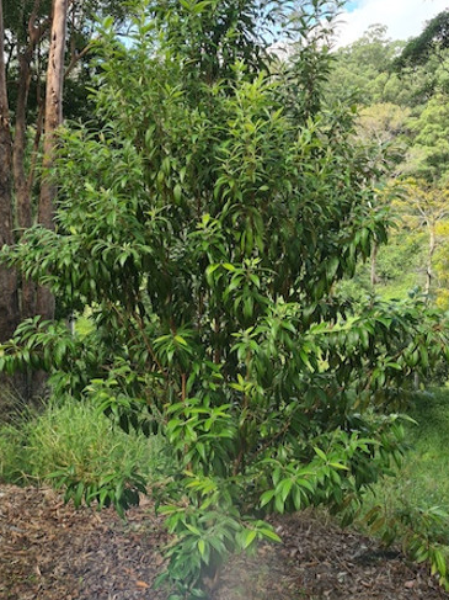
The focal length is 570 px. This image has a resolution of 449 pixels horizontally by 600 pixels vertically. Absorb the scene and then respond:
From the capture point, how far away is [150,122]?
229 centimetres

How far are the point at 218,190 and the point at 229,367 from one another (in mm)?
899

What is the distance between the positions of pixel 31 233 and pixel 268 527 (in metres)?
1.57

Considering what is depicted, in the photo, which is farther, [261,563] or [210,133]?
[261,563]

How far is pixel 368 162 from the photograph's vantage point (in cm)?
244

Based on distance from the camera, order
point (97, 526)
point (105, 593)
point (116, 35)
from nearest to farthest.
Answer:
point (116, 35)
point (105, 593)
point (97, 526)

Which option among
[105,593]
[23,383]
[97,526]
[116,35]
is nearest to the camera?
[116,35]

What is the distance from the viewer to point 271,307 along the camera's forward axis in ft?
6.98

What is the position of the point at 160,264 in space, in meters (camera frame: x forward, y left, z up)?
(2.38, 0.27, 0.15)

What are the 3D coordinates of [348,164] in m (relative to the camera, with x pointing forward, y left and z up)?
(2.39, -0.53, 0.58)

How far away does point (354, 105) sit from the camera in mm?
2500

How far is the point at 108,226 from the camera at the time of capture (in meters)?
2.19

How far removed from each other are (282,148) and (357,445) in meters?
1.20

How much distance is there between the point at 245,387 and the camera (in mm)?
2207

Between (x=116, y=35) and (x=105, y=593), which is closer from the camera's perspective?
(x=116, y=35)

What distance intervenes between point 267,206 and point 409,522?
1.74m

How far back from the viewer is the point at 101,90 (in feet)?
7.85

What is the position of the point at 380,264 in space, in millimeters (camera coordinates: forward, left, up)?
(25689, -7051, 1631)

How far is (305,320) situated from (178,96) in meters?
1.05

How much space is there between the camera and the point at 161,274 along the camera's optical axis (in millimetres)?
2356

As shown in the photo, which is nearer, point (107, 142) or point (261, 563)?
point (107, 142)

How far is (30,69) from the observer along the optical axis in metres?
10.2

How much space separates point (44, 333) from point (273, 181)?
1.20 metres
